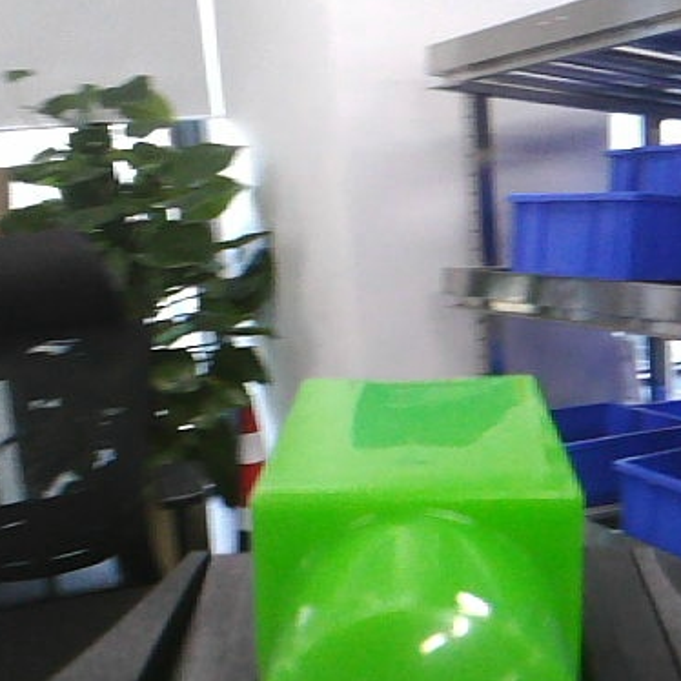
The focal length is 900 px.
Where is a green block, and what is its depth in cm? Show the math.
Position in the image: (426, 485)
Edges: (255, 602), (581, 602)
Apparent span = 581 − 255 = 326 px
Real span ≈ 3.1 cm
Depth = focal length × real span / apparent span = 900 × 3.1 / 326 = 8.6 cm
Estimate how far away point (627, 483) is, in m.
1.848
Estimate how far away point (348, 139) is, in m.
2.124
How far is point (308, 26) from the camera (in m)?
2.152
